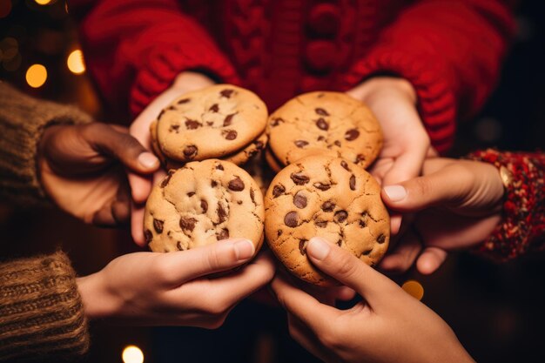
The chocolate chip cookie at <324, 212> sits 15.4 in from the camera.
Edge to edge, the chocolate chip cookie at <324, 212> spans 3.2 in.
